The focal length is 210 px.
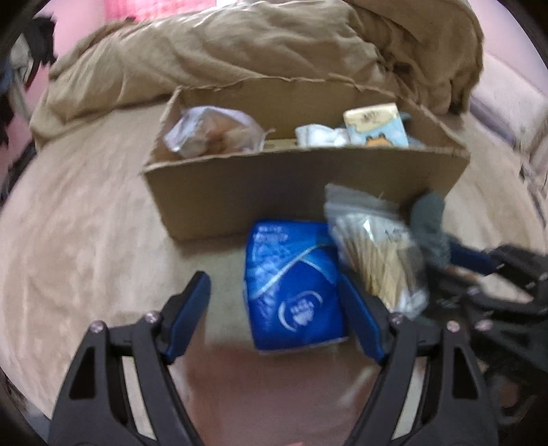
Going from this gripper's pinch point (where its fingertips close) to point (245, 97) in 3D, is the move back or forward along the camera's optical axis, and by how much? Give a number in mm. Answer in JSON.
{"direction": "forward", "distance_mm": 37}

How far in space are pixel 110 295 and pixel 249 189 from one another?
0.121 m

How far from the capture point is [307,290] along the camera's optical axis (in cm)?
10.0

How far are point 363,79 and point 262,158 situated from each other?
351 mm

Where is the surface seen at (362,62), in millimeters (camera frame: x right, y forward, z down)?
(157, 263, -276)

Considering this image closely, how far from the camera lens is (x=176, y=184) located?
0.286 ft

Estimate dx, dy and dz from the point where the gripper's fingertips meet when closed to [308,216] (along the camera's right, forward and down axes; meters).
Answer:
(0.023, 0.002, -0.038)

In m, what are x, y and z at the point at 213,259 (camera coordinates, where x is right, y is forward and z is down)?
(-0.038, 0.129, 0.024)

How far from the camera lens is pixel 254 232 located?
0.117 metres

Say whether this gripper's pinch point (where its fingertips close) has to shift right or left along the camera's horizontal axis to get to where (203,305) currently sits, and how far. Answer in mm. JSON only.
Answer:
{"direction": "left", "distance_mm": 36}

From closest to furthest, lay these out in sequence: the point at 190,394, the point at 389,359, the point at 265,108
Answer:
the point at 389,359 < the point at 190,394 < the point at 265,108

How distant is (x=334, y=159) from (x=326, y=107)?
13.2 cm

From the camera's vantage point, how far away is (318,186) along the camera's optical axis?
108 mm

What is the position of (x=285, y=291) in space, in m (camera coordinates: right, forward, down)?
(0.006, 0.100, 0.034)

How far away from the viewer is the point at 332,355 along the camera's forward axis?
10.1 cm

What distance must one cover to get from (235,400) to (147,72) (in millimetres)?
435

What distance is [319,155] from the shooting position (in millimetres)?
90

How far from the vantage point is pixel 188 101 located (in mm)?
155

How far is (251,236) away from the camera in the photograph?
0.117m

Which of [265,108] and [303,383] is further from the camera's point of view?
[265,108]

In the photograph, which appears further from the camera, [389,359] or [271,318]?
[271,318]

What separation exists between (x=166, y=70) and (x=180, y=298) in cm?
35.9

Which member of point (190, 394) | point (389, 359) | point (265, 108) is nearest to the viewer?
point (389, 359)

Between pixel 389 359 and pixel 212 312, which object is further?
pixel 212 312

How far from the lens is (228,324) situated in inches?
4.24

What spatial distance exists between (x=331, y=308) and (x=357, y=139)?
122 millimetres

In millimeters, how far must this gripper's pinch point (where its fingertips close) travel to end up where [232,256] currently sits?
28
